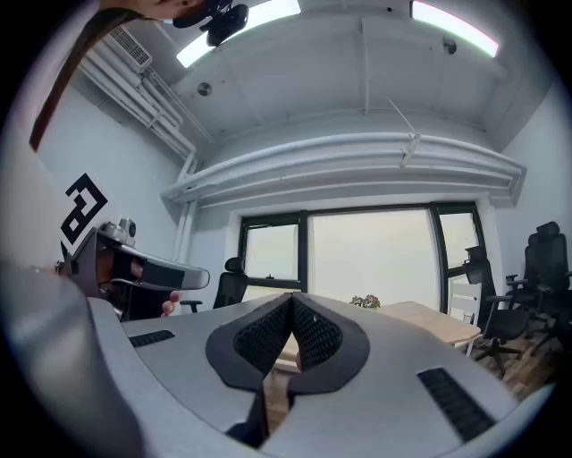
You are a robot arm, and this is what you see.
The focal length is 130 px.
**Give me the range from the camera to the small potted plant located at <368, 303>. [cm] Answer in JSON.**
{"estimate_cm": 76.2}

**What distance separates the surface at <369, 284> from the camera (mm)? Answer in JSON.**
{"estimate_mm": 1312}

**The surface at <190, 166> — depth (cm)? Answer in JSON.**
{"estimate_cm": 186.0}

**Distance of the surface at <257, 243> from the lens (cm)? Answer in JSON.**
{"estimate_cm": 181.5}

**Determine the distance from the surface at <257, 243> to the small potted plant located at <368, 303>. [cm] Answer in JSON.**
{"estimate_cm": 147.4}

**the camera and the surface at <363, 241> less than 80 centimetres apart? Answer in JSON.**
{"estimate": false}

